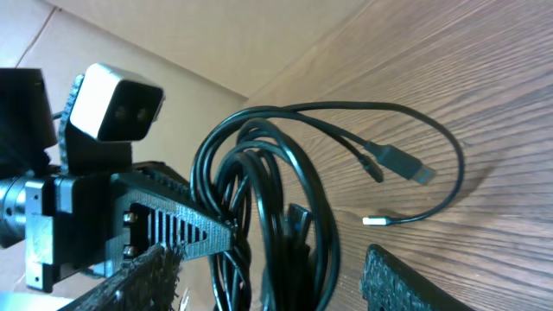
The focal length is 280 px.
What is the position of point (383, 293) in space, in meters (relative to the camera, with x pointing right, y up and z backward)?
(0.031, -0.039, -0.079)

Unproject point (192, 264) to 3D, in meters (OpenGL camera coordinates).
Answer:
(-0.265, -0.359, -0.905)

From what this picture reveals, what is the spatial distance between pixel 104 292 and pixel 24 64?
1.068 m

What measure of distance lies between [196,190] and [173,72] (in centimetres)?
89.7

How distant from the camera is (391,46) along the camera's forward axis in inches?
15.78

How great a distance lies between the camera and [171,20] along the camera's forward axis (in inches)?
27.84

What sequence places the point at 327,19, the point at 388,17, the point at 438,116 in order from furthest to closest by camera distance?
the point at 327,19 > the point at 388,17 > the point at 438,116

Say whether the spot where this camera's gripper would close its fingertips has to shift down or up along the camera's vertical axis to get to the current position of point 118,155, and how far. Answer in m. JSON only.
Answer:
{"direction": "up", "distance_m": 0.033}

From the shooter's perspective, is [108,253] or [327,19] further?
[327,19]

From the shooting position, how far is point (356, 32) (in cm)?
50.0

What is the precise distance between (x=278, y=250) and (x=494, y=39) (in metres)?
0.299

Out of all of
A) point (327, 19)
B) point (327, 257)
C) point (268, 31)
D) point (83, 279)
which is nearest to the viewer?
point (327, 257)

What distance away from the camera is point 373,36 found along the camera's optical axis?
44.9 centimetres

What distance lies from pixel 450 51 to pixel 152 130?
864mm

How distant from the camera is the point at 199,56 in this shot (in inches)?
32.99

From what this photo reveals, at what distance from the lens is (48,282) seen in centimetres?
15.2

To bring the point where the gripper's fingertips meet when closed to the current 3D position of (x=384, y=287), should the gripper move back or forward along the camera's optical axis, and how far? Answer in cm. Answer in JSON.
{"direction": "back", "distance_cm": 1.8}

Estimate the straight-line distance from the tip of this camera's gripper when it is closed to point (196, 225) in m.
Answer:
0.085

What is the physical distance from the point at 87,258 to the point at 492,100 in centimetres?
33.9

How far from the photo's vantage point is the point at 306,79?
0.626m

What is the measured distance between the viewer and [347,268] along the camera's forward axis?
33.8 centimetres

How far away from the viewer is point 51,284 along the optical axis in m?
0.153

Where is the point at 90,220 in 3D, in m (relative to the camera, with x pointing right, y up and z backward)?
(-0.109, -0.040, -0.165)

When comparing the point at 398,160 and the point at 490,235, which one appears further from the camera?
the point at 490,235

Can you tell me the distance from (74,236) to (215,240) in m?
0.080

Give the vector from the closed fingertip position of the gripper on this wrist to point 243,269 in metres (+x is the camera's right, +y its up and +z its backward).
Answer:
(-0.018, -0.034, -0.073)
